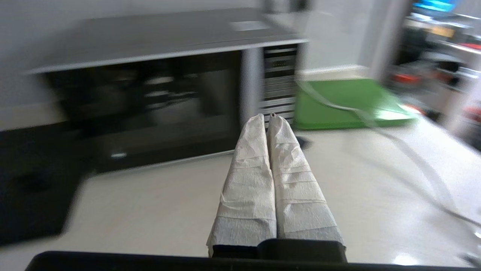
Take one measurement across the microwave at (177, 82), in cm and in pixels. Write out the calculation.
Real span ≈ 45.9 cm
Edges: (58, 101), (297, 63)
Apparent span = sqrt((297 - 58)^2 + (101 - 63)^2) = 242 px
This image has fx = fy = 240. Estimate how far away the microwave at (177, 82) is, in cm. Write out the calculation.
Distance = focal length * real span / apparent span = 240 * 45.9 / 242 = 45.5 cm
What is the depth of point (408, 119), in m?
0.704
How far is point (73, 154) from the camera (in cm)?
65.7
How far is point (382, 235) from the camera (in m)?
0.451
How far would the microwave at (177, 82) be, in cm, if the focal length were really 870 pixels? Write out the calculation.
Distance = focal length * real span / apparent span = 870 * 45.9 / 242 = 165.0 cm
